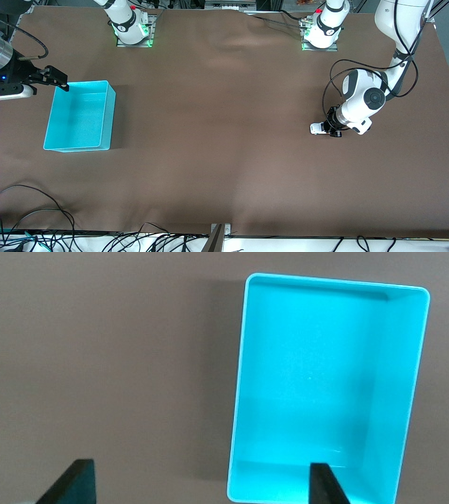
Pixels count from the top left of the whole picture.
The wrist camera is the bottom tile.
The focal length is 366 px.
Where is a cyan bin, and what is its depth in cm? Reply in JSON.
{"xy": [397, 392], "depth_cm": 53.5}
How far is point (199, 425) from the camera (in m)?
0.601
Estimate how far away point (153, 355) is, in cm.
58.1
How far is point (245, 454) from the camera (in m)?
0.611
